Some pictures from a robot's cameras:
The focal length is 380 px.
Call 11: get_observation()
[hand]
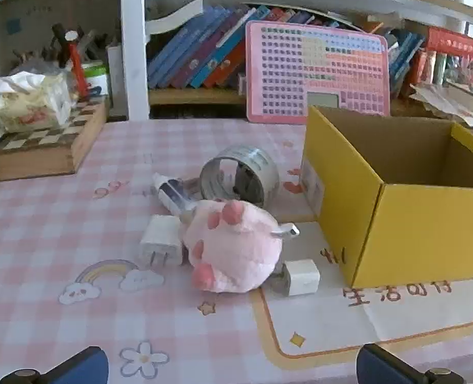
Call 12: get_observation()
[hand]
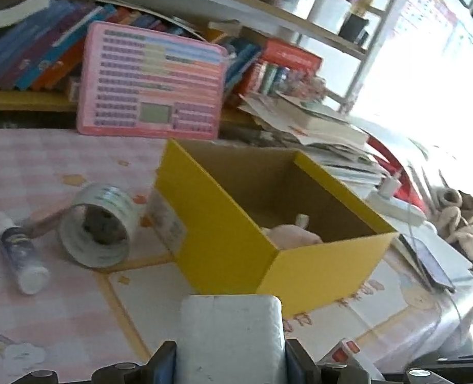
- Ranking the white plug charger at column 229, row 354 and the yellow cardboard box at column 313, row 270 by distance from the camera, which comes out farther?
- The yellow cardboard box
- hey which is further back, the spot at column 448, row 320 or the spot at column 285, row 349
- The spot at column 448, row 320
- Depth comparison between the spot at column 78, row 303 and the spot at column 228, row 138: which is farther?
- The spot at column 228, row 138
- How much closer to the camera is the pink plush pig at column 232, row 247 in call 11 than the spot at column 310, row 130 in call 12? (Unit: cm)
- 52.5 cm
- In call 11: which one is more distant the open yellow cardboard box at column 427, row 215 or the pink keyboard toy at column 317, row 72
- The pink keyboard toy
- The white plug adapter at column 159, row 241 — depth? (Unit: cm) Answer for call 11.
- 36.2 cm
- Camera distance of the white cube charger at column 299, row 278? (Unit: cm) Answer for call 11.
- 33.2 cm
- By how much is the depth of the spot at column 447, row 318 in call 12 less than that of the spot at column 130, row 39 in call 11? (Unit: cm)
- 9.4 cm
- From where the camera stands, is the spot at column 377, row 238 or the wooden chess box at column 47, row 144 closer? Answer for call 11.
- The spot at column 377, row 238
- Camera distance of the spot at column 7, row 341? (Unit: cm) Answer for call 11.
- 27.3 cm
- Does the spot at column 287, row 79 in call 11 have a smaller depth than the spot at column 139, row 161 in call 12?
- No
